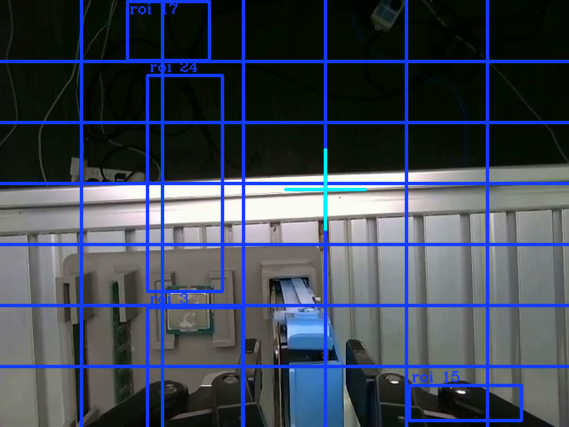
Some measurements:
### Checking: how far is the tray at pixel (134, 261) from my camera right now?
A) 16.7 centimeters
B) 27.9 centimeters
B

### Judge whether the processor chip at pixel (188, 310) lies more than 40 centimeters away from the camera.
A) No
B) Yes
A

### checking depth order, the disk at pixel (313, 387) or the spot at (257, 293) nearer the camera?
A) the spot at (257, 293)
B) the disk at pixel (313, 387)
B

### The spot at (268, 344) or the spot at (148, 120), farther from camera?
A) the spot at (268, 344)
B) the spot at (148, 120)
B

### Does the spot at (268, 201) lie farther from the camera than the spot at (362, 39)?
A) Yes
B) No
B

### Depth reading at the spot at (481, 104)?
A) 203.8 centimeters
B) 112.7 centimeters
B

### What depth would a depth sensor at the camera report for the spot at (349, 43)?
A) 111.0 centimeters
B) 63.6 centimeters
A

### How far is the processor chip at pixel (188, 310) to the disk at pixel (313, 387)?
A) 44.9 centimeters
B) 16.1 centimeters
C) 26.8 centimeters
B

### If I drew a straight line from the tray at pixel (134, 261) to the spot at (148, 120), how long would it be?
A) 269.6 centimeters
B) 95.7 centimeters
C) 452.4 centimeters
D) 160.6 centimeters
B

